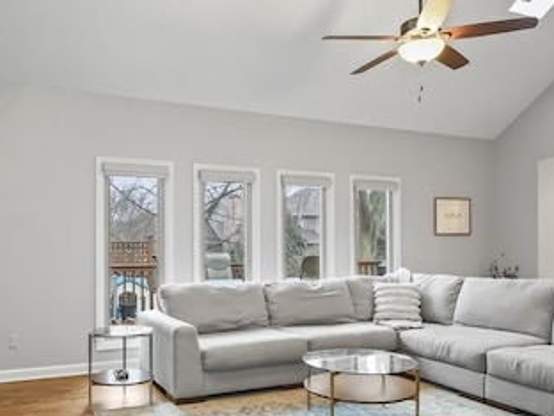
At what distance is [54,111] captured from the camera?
15.8ft

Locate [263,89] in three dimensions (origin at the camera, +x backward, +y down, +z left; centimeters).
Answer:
(-553, -116, 15)

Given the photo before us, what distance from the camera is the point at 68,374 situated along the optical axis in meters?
4.71

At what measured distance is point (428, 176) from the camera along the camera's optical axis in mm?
7020

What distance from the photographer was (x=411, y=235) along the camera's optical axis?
6.81 meters

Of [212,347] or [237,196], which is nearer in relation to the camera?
[212,347]

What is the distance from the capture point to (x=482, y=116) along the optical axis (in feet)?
23.0

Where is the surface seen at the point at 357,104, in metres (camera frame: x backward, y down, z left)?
(-6.13, -1.12, -0.86)

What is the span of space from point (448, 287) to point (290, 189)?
6.31 feet

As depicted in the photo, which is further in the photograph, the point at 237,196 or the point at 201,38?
the point at 237,196

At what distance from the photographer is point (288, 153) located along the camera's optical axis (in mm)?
6000

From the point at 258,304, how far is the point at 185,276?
88 cm

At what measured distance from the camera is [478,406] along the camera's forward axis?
3.98m

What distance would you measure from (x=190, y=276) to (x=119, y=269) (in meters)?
0.69

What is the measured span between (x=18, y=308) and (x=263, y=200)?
8.56 ft

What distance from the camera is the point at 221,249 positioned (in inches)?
223

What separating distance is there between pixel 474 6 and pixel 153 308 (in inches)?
165

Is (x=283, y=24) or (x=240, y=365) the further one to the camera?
(x=283, y=24)

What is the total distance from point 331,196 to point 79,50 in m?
3.07

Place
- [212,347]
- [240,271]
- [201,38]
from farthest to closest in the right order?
1. [240,271]
2. [201,38]
3. [212,347]

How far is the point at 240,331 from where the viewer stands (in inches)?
184

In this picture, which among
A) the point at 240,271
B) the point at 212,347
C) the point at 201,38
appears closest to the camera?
the point at 212,347

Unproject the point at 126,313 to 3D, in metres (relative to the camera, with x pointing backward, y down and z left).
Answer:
(-4.76, 0.95, 1.35)
